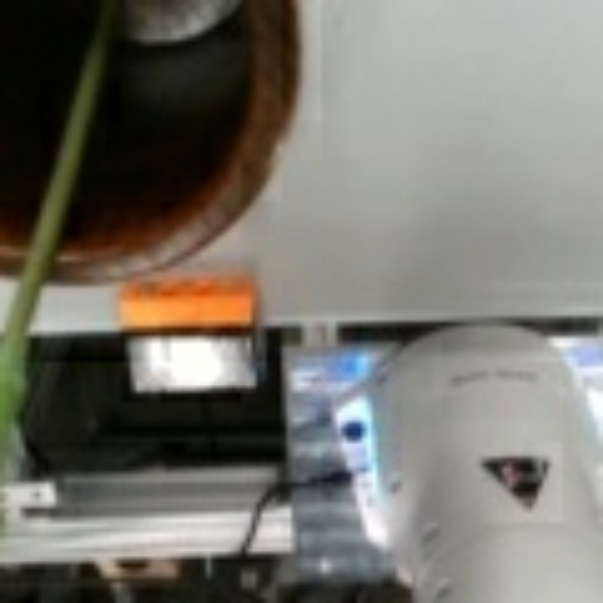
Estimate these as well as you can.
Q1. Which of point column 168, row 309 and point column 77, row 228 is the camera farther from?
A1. Point column 168, row 309.

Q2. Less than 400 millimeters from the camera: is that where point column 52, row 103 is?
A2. Yes.

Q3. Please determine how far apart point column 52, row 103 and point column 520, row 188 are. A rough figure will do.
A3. 187 millimeters.

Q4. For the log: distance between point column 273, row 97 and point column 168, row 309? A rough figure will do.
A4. 207 millimeters.

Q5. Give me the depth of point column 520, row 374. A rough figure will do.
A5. 462 millimeters.

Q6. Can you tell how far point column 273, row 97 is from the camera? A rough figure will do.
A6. 134 millimeters.

